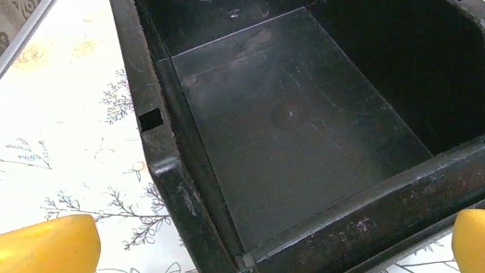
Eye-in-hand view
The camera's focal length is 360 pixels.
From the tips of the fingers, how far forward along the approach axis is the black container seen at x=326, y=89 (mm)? 115 millimeters
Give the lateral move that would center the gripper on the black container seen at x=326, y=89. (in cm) 3.0 centimeters to the right
